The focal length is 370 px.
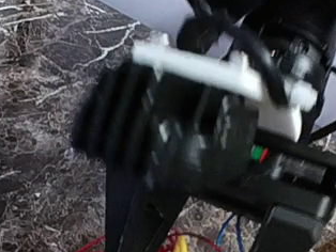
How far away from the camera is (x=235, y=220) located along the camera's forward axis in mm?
318

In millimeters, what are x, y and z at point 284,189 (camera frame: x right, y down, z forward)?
(45, 25, 136)

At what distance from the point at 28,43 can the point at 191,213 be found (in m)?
0.278

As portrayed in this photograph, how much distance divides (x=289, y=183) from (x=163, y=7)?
544mm

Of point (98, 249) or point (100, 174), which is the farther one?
point (100, 174)

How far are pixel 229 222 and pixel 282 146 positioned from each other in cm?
18.9

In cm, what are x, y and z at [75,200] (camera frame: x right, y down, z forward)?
(-7.2, 5.8, 27.6)

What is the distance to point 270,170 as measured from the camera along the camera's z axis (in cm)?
14.2

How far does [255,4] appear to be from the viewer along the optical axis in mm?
160

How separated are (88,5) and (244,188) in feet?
1.611

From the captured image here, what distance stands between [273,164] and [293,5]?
85 mm

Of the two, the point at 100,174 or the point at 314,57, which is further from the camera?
the point at 100,174

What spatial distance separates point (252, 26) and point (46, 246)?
7.66 inches

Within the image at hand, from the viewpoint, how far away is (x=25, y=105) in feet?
1.100

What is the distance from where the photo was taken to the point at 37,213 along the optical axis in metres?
0.254

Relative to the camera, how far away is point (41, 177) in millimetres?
280

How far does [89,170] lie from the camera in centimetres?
30.6

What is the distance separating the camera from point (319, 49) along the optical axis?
6.68 inches

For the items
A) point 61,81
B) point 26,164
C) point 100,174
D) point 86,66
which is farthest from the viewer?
point 86,66

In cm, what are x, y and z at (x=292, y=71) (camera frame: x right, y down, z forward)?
(5.7, -2.4, 16.1)

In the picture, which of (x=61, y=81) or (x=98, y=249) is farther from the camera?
(x=61, y=81)

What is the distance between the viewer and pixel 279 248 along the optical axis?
12.8 cm

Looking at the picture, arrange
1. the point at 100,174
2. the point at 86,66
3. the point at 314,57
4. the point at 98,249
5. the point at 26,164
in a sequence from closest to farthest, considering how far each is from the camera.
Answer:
the point at 314,57 < the point at 98,249 < the point at 26,164 < the point at 100,174 < the point at 86,66
